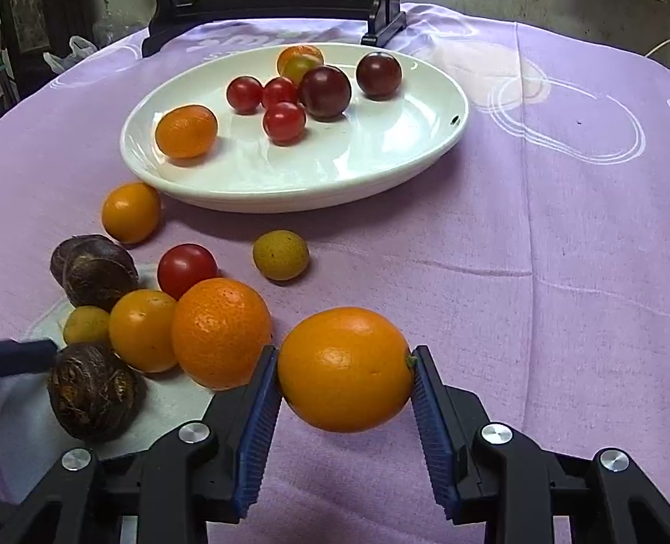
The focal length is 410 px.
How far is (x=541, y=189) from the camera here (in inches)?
9.37

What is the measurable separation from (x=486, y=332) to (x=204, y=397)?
0.426ft

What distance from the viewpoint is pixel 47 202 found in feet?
0.87

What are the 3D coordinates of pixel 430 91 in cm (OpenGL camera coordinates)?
(7.7, 14.5, -29.8)

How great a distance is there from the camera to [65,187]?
276 mm

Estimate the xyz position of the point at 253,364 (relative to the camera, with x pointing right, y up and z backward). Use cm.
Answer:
(-3.1, -3.5, -14.8)

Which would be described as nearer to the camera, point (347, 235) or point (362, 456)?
point (362, 456)

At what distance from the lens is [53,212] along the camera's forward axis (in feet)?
0.84

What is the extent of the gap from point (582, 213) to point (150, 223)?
0.872ft

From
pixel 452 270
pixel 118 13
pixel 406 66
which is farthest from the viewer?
pixel 118 13

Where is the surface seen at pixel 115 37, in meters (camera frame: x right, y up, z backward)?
(-0.863, 0.897, -1.211)

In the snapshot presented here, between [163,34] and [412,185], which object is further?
[163,34]

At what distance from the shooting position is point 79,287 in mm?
170

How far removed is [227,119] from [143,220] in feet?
0.44

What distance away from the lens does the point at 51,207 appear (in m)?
0.26

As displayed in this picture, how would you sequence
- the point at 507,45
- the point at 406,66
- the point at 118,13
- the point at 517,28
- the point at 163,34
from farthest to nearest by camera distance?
the point at 118,13
the point at 163,34
the point at 517,28
the point at 507,45
the point at 406,66

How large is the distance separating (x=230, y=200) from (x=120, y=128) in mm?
228

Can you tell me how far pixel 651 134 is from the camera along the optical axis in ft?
0.89

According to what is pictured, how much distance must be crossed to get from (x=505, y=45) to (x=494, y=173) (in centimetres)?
25.9

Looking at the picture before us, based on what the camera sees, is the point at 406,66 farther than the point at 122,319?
Yes

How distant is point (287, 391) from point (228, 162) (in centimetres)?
20.0

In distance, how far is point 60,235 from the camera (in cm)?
23.9

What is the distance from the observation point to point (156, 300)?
0.16 meters
